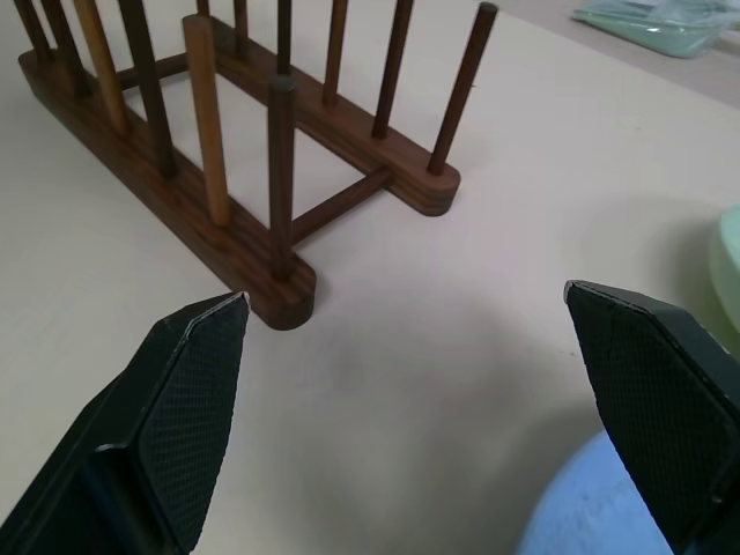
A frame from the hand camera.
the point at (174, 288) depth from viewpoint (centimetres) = 18
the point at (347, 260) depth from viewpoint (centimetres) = 20
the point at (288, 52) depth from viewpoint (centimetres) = 24
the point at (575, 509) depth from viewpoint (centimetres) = 13
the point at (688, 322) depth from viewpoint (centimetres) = 7
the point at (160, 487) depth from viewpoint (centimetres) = 6
